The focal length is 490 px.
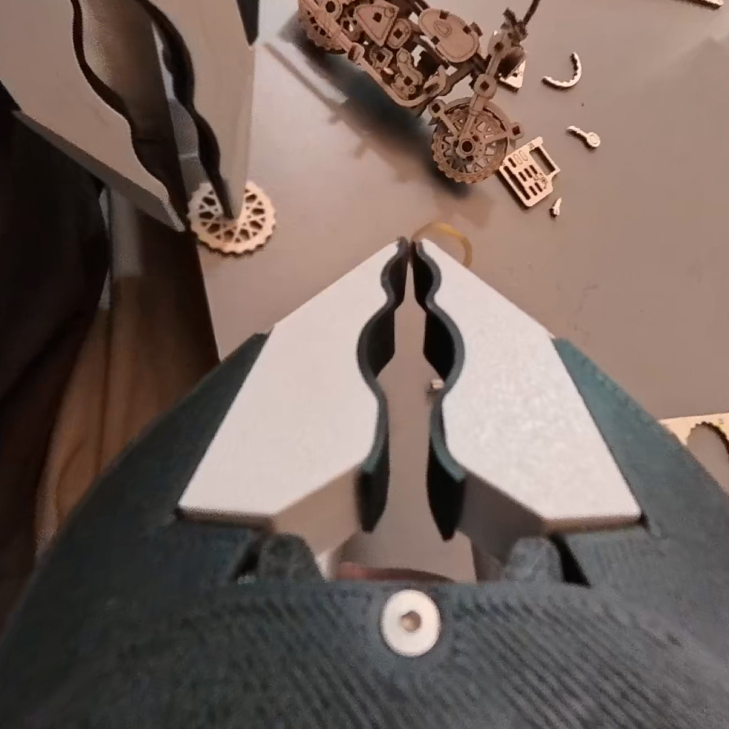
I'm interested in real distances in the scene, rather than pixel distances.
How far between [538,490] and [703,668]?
0.080ft

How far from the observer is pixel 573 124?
0.819 feet

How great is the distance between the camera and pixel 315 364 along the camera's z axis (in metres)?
0.090

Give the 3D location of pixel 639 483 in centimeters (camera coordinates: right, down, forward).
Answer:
(3.9, 1.6, 6.8)

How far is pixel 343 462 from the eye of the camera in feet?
0.243

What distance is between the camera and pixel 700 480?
0.221 ft

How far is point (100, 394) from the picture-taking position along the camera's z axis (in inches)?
9.08

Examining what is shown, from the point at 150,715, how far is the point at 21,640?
0.020 m

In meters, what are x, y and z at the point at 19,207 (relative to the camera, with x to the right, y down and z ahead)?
(-0.113, -0.055, 0.169)

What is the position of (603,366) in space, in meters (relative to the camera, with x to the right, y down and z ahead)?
(0.118, -0.001, 0.230)

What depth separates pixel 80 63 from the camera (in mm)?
126

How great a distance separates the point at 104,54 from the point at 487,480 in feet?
0.732

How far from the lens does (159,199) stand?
162 millimetres

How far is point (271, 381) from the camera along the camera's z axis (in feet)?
0.289

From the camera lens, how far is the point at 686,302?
0.251 m
